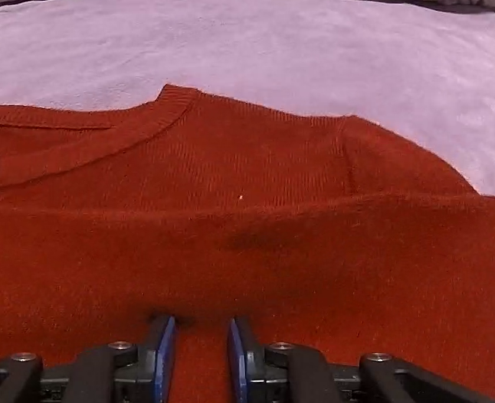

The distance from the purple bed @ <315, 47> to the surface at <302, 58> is 32 millimetres.
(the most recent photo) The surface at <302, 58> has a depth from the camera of 334 millimetres.
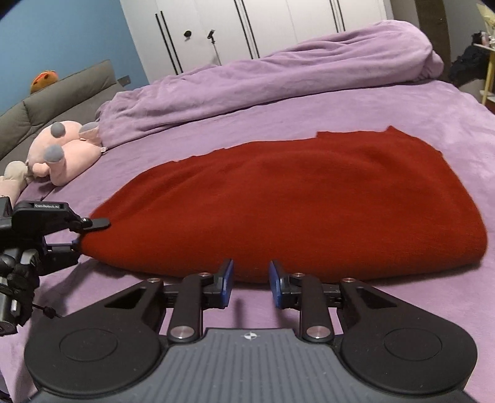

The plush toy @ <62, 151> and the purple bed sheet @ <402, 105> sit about 1059 millimetres from each other.
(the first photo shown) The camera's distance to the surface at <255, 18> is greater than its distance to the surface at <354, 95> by 116 millimetres.
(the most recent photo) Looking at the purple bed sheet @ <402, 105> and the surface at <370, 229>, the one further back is the purple bed sheet @ <402, 105>.
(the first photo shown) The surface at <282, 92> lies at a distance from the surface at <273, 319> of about 184 millimetres.
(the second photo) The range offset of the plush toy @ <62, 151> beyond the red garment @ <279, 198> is 417 millimetres.
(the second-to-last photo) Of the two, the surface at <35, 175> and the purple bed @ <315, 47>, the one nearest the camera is the surface at <35, 175>.
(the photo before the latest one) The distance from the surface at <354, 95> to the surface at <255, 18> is 170 millimetres.
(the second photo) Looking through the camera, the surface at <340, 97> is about 498 millimetres away.
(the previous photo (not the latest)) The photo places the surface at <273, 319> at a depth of 139 millimetres.
